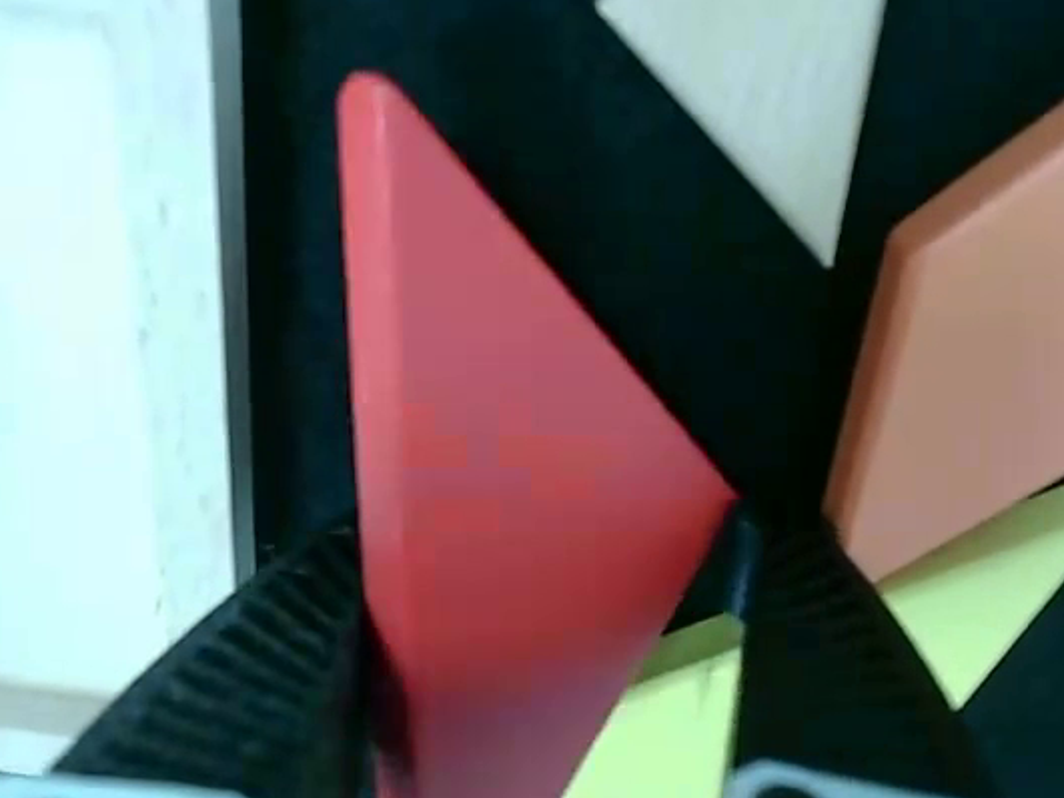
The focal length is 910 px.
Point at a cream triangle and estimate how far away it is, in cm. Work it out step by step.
Location: (762, 41)
Endpoints: (629, 47), (866, 95)
Apparent size = sqrt((866 - 629)^2 + (95 - 47)^2) = 242 px
Actual size: about 2.3 cm
Distance from the camera = focal length * actual size / apparent size = 910 * 2.3 / 242 = 8.6 cm
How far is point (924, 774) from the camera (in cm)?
7.8
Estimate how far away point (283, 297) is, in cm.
10.7
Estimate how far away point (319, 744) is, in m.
0.088
